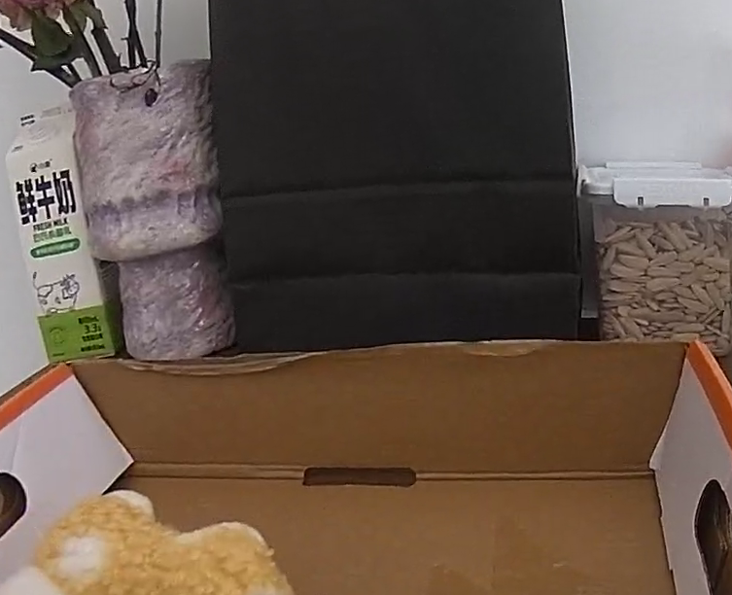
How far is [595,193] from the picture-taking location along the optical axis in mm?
445

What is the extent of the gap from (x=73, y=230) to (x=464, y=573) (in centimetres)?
47.1

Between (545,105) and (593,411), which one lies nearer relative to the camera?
(593,411)

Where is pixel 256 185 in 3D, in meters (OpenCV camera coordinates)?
(-0.079, -0.082, 0.515)

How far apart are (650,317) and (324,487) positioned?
25.3 cm

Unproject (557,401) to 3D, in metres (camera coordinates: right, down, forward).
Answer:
(0.087, 0.046, 0.320)

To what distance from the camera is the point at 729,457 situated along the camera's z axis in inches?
8.53

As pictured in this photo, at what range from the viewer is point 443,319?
495 millimetres

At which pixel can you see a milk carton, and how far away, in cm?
(53, 240), 60.0 cm

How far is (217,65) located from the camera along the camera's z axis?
1.646 ft

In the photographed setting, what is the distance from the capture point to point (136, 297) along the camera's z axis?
577 millimetres

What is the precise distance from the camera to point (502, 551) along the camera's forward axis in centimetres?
28.4

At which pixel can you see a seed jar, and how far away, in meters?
(666, 269), 0.447 meters

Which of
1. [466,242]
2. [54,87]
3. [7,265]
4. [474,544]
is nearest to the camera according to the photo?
[474,544]

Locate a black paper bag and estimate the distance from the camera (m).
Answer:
(394, 143), 0.478 m

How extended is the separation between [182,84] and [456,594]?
1.388ft

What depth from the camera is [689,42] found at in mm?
495

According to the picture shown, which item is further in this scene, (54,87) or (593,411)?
(54,87)

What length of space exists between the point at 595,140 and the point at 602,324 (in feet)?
0.510

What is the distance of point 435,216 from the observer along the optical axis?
0.480m
